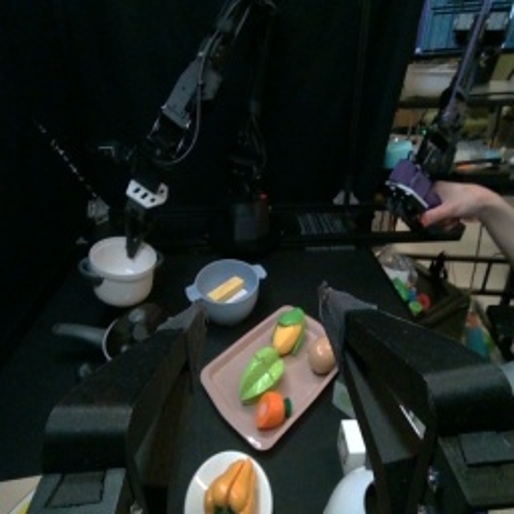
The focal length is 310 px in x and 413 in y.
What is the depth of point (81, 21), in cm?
75.0
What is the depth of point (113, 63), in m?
0.782
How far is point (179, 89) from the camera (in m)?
0.558
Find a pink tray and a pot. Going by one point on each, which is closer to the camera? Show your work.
Pink tray: pixel (219, 378), depth ≈ 48.4 cm
Pot: pixel (117, 280), depth ≈ 54.5 cm
Depths: 48.4 < 54.5
Answer: pink tray
